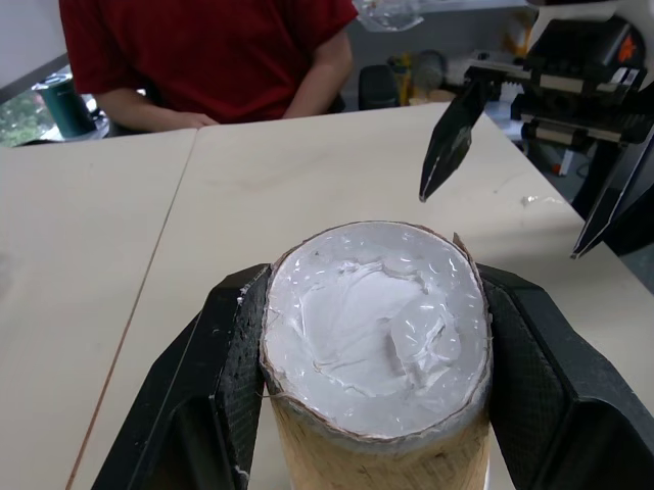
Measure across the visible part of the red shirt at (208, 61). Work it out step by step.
Real size ≈ 49.8 cm
Edge pixels: (71, 61), (310, 61)
Apparent size = 310 − 71 = 239 px
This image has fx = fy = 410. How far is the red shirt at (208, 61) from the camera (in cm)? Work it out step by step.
Depth = focal length × real size ÷ apparent size = 410 × 49.8 ÷ 239 = 85.4 cm
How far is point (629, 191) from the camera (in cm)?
14.5
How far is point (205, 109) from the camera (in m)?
0.855
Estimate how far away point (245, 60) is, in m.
0.810
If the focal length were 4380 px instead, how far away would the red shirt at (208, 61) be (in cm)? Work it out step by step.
Depth = focal length × real size ÷ apparent size = 4380 × 49.8 ÷ 239 = 912.7 cm
